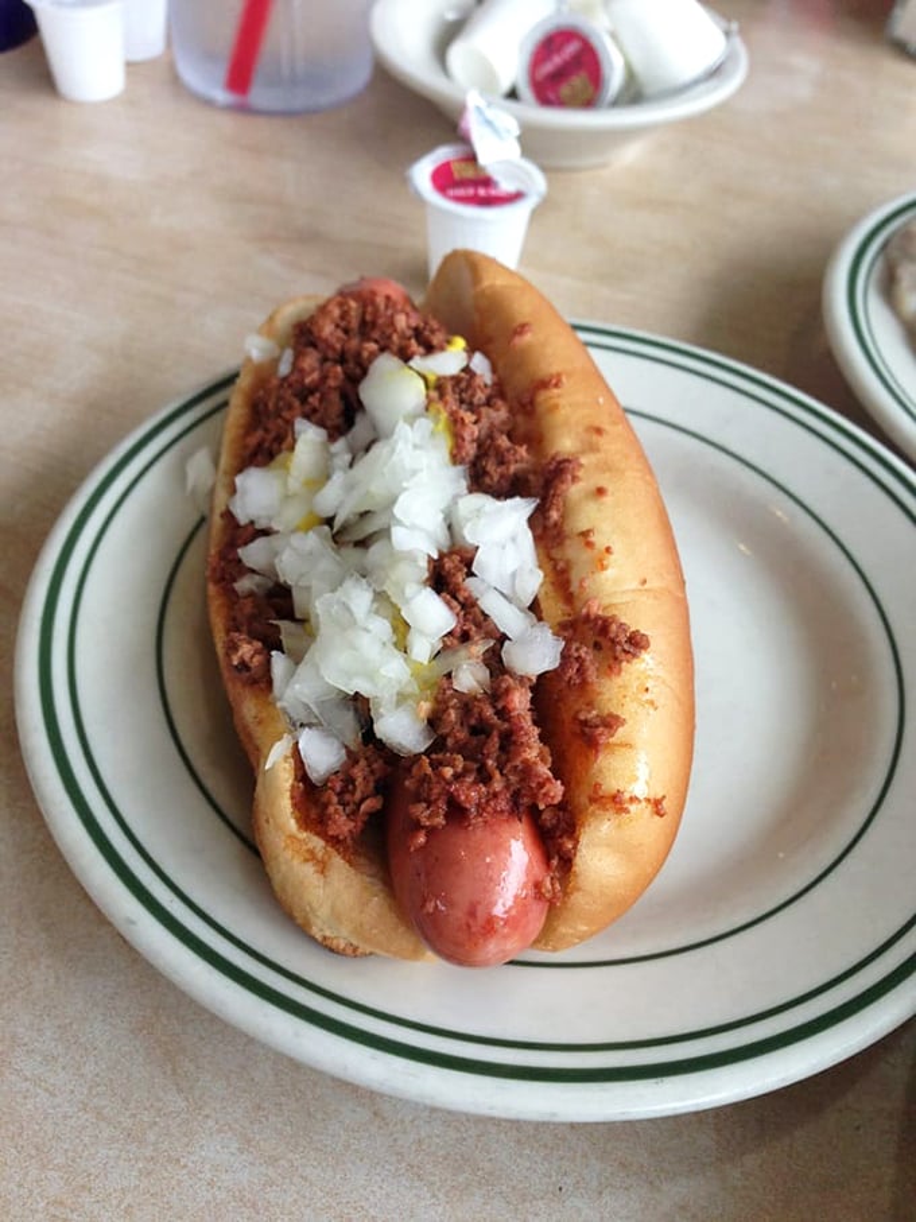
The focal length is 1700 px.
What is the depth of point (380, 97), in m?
0.54
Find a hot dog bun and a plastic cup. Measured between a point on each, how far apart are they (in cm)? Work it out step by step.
Hot dog bun: pixel (574, 569), depth ≈ 34.3 cm
Plastic cup: pixel (476, 202), depth ≈ 44.0 cm
Gap in the image plane ≈ 9.9 cm
Depth gap = 44.0 - 34.3 = 9.7 cm
Distance = sqrt(gap in the image plane^2 + depth gap^2) = sqrt(9.9^2 + 9.7^2) = 13.9 cm
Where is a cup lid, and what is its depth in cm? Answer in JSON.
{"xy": [476, 182], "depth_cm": 44.2}
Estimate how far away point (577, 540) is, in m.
0.35
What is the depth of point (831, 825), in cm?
33.6
